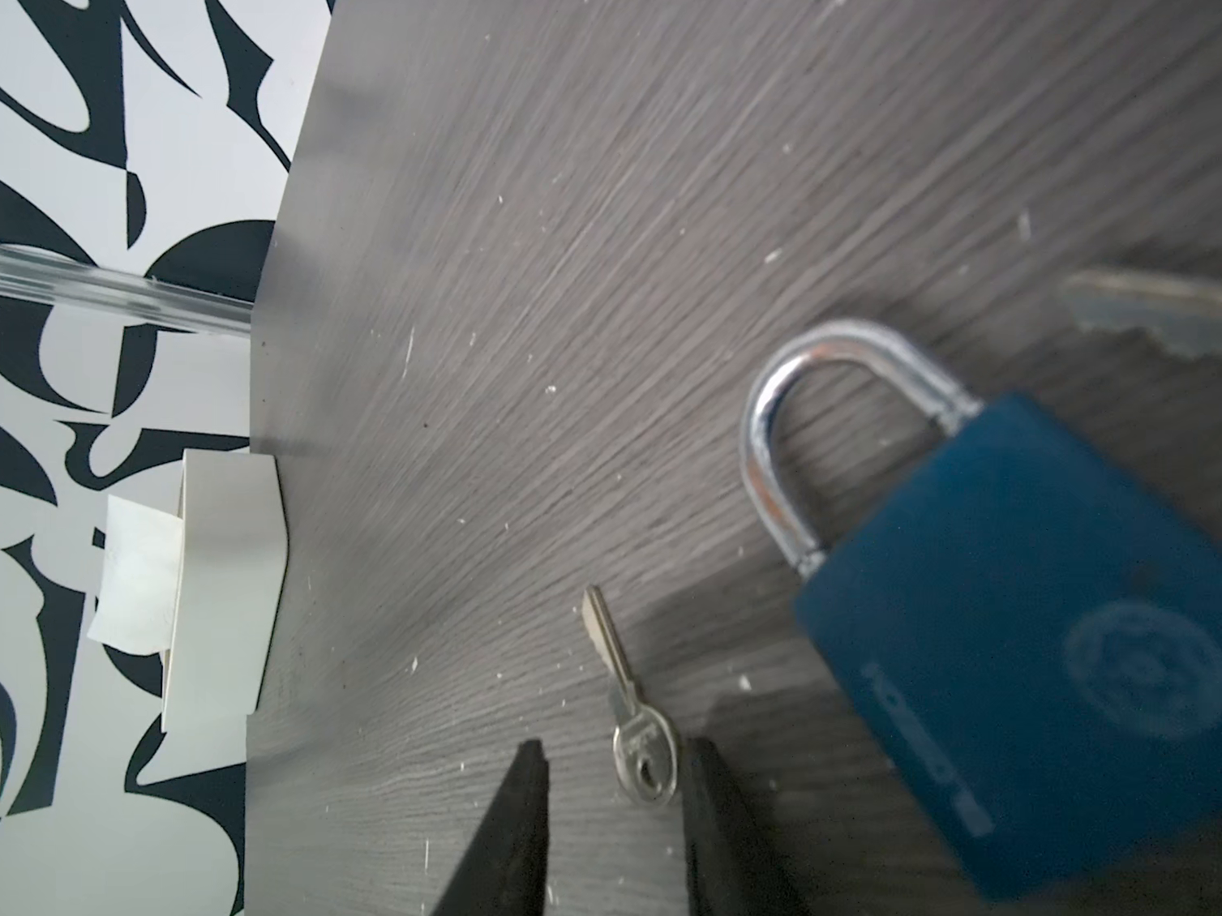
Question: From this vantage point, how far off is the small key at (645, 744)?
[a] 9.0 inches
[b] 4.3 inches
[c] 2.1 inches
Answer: b

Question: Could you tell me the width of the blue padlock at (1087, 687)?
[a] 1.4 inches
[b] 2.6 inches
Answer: a

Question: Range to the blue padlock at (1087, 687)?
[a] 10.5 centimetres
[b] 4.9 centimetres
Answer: b

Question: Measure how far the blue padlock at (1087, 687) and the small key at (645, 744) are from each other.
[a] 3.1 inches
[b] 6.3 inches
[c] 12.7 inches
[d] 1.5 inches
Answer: a

